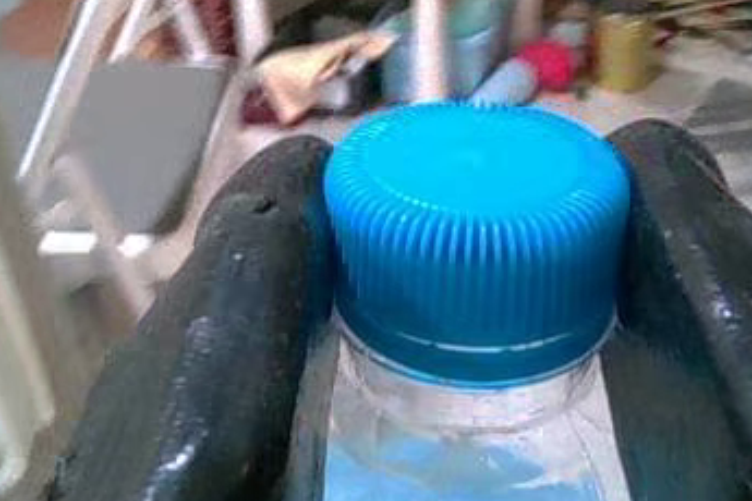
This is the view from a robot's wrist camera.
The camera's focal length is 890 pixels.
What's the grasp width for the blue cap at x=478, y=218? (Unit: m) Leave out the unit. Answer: 0.026
